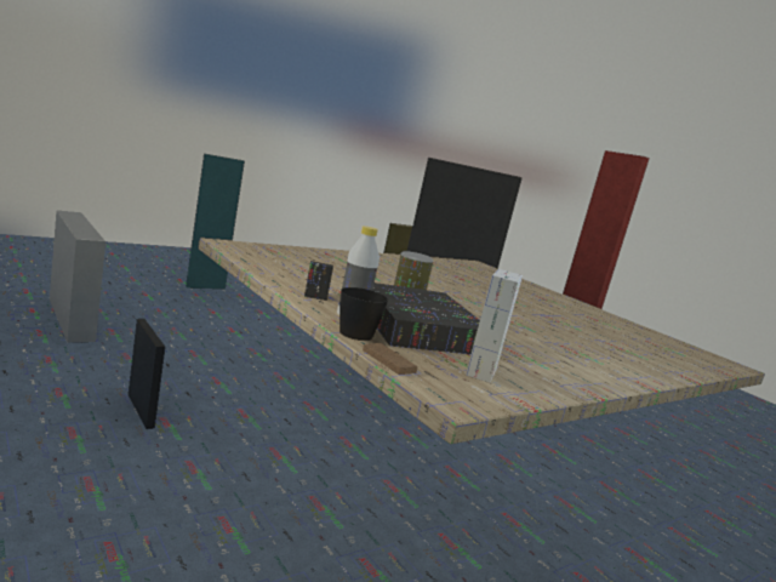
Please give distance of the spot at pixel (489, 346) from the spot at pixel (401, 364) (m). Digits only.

0.141

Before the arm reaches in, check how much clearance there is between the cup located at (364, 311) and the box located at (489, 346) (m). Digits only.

0.161

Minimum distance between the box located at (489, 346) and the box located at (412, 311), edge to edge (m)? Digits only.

0.035

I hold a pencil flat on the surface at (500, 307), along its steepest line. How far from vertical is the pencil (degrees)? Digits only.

0

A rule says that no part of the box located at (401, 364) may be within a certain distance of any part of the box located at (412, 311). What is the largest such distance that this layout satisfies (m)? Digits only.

0.031

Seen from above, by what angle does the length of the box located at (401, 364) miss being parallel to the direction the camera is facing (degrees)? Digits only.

42

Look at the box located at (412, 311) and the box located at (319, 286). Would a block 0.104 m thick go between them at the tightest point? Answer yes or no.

No.

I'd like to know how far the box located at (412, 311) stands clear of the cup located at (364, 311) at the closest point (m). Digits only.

0.011

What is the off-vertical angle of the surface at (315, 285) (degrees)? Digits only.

0

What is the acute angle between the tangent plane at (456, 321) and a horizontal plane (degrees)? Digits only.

1

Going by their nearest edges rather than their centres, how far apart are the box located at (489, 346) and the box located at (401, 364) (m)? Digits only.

0.088

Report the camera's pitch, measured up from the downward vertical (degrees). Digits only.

77

